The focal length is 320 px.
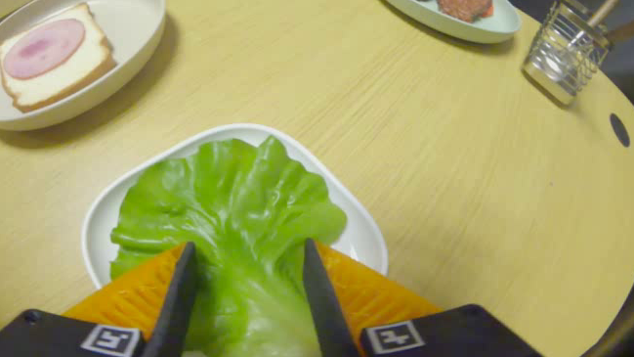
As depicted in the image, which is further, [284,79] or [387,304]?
[284,79]

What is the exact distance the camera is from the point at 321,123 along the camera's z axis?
0.689ft

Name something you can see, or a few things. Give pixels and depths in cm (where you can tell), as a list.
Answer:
- white plate (136, 9): 22.6 cm
- green leafy lettuce leaf (233, 214): 15.3 cm
- wire holder (566, 48)
- white tray (100, 225): 14.8 cm

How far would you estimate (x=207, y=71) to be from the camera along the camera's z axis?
8.54 inches

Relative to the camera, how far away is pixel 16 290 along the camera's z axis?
11.9 centimetres

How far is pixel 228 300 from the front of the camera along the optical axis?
0.132m

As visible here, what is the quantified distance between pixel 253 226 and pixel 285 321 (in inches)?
2.19

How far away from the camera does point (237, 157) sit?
16.9 centimetres

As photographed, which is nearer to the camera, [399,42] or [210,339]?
[210,339]

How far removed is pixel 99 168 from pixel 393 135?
19.6 centimetres

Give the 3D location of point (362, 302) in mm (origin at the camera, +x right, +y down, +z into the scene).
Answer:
(18, 50, 105)

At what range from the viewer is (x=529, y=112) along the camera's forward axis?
0.831ft

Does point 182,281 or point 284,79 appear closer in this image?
point 182,281

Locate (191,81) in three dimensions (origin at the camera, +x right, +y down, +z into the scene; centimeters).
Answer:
(-9.0, -8.0, 21.1)

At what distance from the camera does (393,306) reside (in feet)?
0.334

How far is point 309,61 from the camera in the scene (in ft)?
0.778

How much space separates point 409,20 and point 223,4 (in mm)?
197

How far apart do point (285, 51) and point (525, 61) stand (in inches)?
10.55
